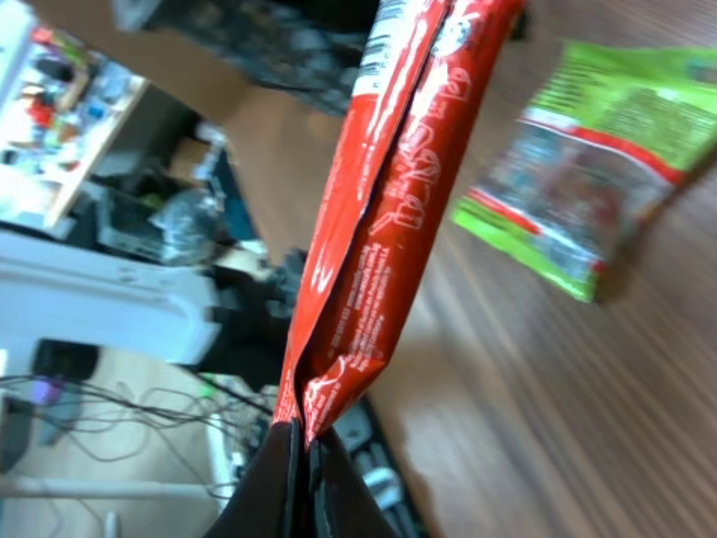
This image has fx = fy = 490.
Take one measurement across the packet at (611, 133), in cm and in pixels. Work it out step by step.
Physical span ≈ 12.8 cm
Edge pixels: (544, 87), (681, 181)
Span in the image = √((681 − 544)² + (181 − 87)²) = 166 px
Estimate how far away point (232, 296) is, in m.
0.395
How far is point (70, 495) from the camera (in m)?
1.399
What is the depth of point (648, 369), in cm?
30.2
